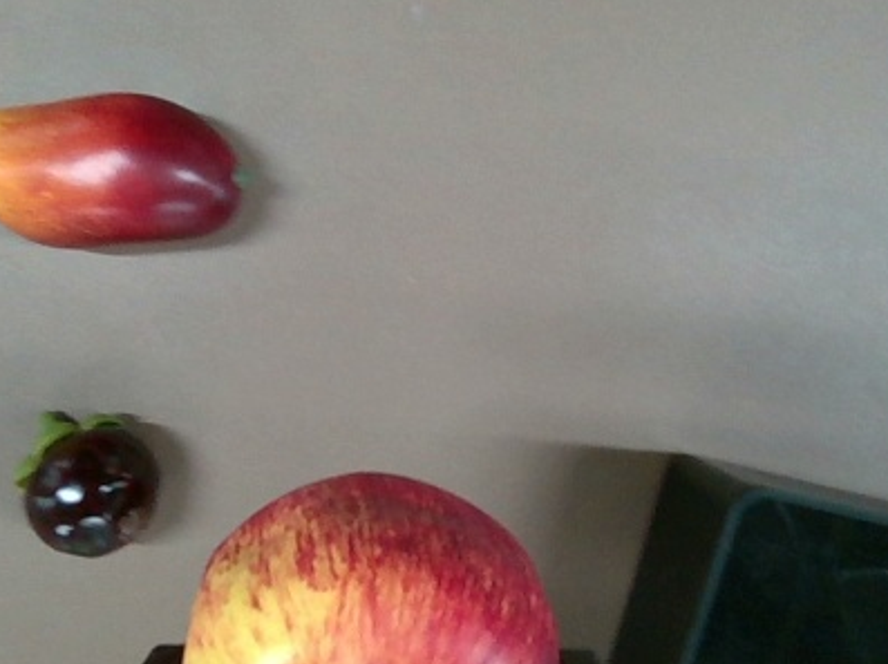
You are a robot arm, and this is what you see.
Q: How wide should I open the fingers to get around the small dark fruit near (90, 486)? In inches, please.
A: 2.4 inches
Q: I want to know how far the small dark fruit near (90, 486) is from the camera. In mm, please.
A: Somewhere near 380 millimetres.
